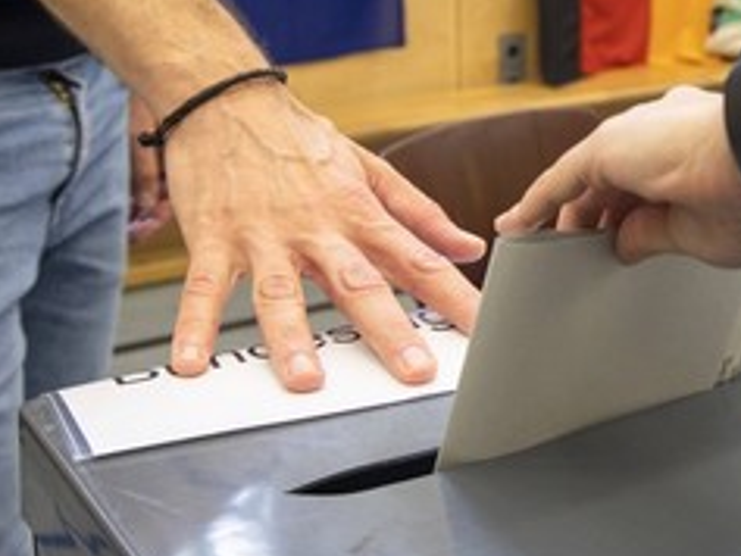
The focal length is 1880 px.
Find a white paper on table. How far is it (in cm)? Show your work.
Pixel: (248, 392)
Edge pixels: (73, 423), (464, 354)
Apparent span = √((464 − 73)² + (423 − 354)²) = 397 px
Physical span ≈ 18.9 cm
Distance = focal length × physical span / apparent span = 1880 × 18.9 / 397 = 89.5 cm
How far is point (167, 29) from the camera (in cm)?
101.0
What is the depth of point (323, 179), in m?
0.995
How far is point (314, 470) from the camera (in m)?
0.832
